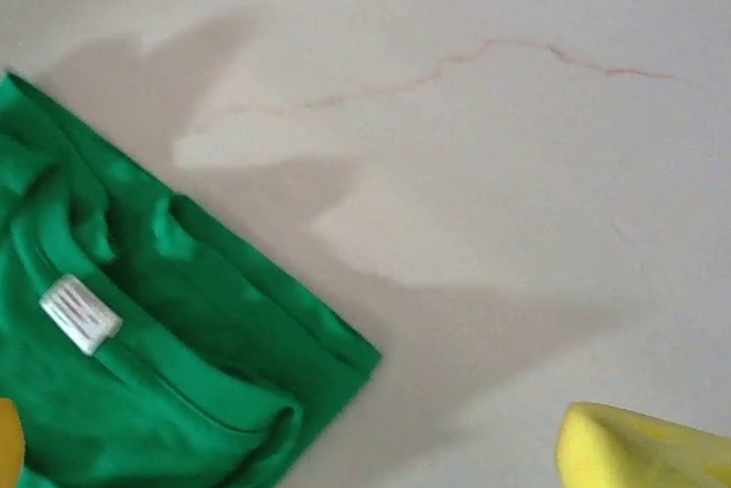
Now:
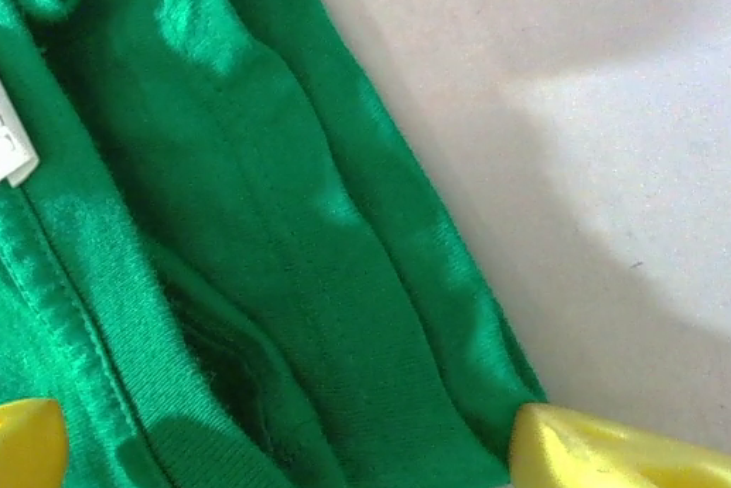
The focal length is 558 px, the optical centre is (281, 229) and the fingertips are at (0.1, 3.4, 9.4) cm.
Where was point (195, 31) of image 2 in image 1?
[173, 247]
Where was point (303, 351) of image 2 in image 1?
[259, 362]
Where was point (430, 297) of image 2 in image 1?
[301, 315]
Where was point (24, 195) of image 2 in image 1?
[117, 340]
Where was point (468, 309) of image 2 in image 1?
[317, 312]
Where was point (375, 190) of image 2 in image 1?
[265, 282]
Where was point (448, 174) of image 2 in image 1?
[292, 267]
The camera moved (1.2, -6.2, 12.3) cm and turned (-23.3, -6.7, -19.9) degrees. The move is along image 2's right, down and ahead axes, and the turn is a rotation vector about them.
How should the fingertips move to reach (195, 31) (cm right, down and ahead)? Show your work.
Same point in image 1: (173, 247)
Lens distortion: small
With the camera's turn undone = (173, 247) rotated by (23.3, 6.7, 19.9) degrees = (275, -14)
Disparity in x = 275 − 195 = 80 px
Pixels from centre = 275 − 281 = -6 px
Depth = (focal length × move right − pixels from centre × move ahead) ÷ disparity = (558 × 1.2 − (-6) × 12.3) ÷ 80 = (669.6 − (-73.8)) ÷ 80 = 743.4 ÷ 80 = 9.3 cm
Right of the camera = (x − centre x) × depth ÷ focal length = (195 − 281) × 9.3 ÷ 558 = -1.4 cm
Down from the camera = (y − centre y) × depth ÷ focal length = (31 − 229) × 9.3 ÷ 558 = -3.3 cm
From the fingertips = (right, down, depth) − fingertips = (-1.4, -3.3, 9.3) − (0.1, 3.4, 9.4) = (-1.5, -6.7, -0.1) cm
Between the fingers? no
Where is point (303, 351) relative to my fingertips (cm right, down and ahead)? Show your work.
Same point in image 1: (259, 362)
Lens distortion: small
With the camera's turn undone = (259, 362) rotated by (23.3, 6.7, 19.9) degrees = (320, 132)
Disparity in y = 132 − 351 = -219 px
Pixels from centre = 132 − 229 = -97 px
Depth = (focal length × move down − pixels from centre × move ahead) ÷ disparity = (558 × (-6.2) − (-97) × 12.3) ÷ (-219) = (-3459.6 − (-1193.1)) ÷ (-219) = -2266.5 ÷ (-219) = 10.3 cm
Right of the camera = (x − centre x) × depth ÷ focal length = (303 − 281) × 10.3 ÷ 558 = 0.4 cm
Down from the camera = (y − centre y) × depth ÷ focal length = (351 − 229) × 10.3 ÷ 558 = 2.3 cm
From the fingertips = (right, down, depth) − fingertips = (0.4, 2.3, 10.3) − (0.1, 3.4, 9.4) = (0.3, -1.1, 0.9) cm
Between the fingers? maybe
